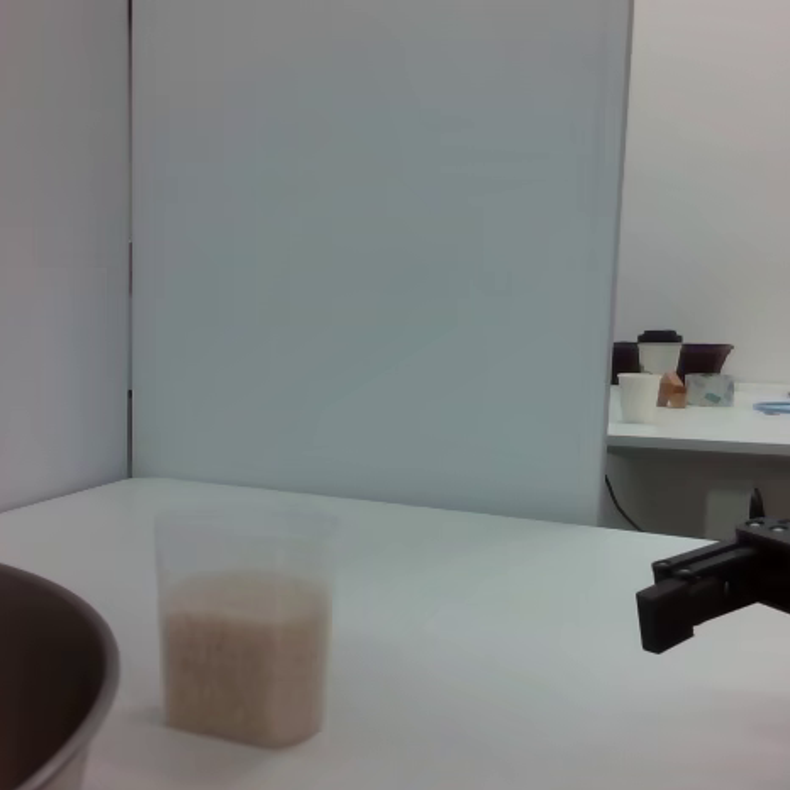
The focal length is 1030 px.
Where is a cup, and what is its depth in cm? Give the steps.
Pixel: (243, 572)
Opposite edges: (159, 623), (327, 629)
Size in the image = sqrt((327 - 159)^2 + (629 - 623)^2) = 168 px
True size ≈ 6.0 cm
Distance = focal length * true size / size in the image = 1030 * 6.0 / 168 = 36.8 cm
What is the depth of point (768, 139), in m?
1.832
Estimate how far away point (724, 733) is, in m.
0.383
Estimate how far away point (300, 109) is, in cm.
78.8
